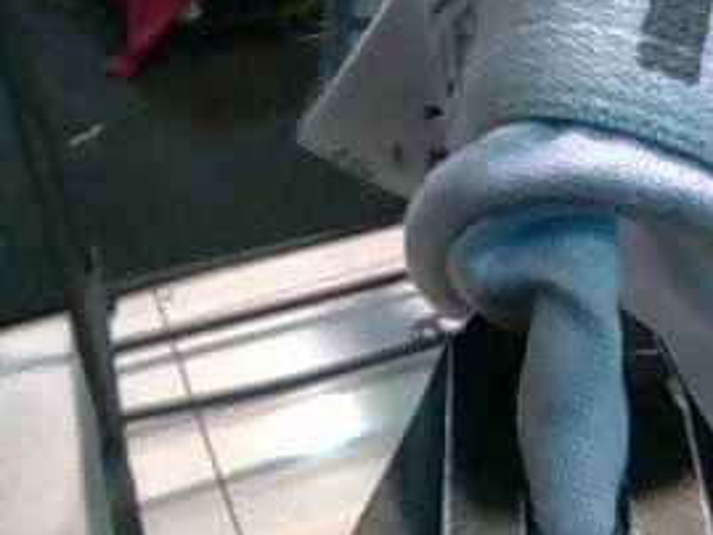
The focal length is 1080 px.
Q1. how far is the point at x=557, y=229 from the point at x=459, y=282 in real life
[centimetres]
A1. 0.9 centimetres

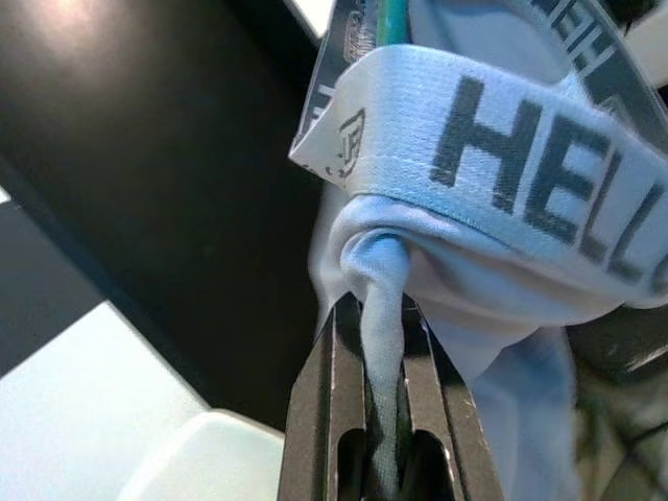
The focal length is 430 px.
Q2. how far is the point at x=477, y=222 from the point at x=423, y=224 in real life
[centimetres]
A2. 1.0 centimetres

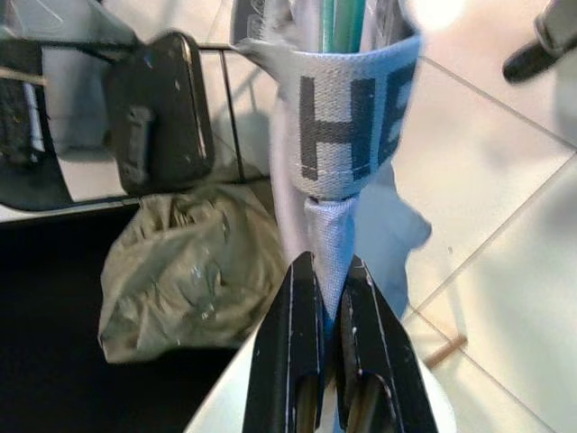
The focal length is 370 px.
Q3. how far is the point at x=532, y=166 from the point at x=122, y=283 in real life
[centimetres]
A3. 104.3 centimetres

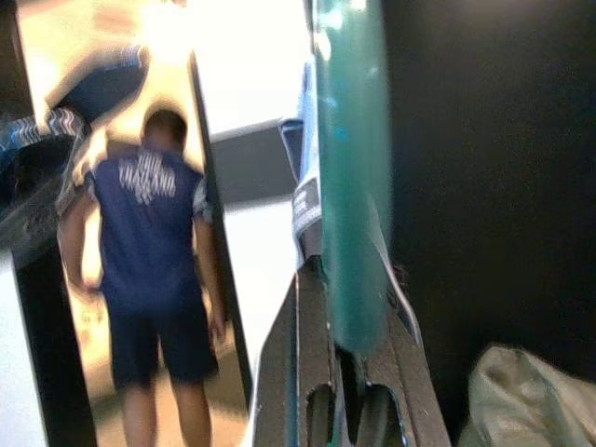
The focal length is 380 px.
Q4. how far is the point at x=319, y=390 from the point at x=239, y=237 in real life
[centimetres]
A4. 98.7 centimetres

